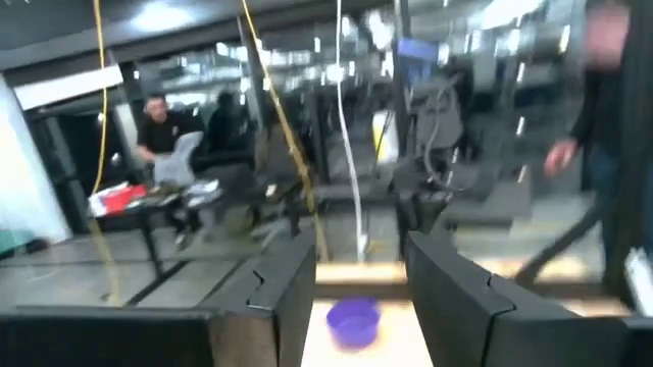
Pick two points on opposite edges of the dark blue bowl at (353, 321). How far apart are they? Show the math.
Actual size: about 11.4 cm
Opposite edges: (327, 323), (379, 323)
Size in the image = 379 - 327 = 52 px
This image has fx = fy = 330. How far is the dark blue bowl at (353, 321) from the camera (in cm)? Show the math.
Depth = focal length * actual size / size in the image = 330 * 11.4 / 52 = 72.3 cm
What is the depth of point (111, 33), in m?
3.33
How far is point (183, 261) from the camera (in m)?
3.18
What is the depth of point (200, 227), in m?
3.86
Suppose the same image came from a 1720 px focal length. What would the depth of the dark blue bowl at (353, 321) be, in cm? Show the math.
Depth = focal length * actual size / size in the image = 1720 * 11.4 / 52 = 377.1 cm
